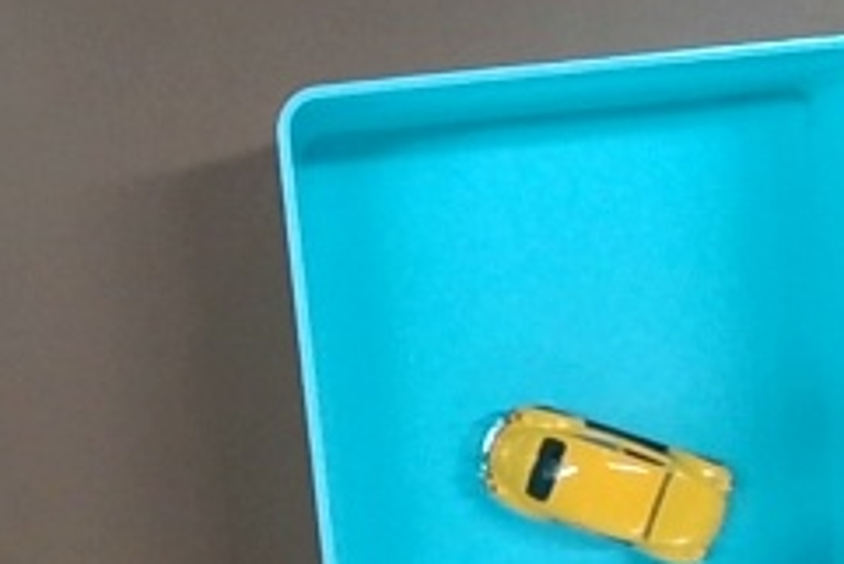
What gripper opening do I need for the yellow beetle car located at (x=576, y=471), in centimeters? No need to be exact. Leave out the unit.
4
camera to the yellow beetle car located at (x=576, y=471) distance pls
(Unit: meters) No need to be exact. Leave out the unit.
0.55
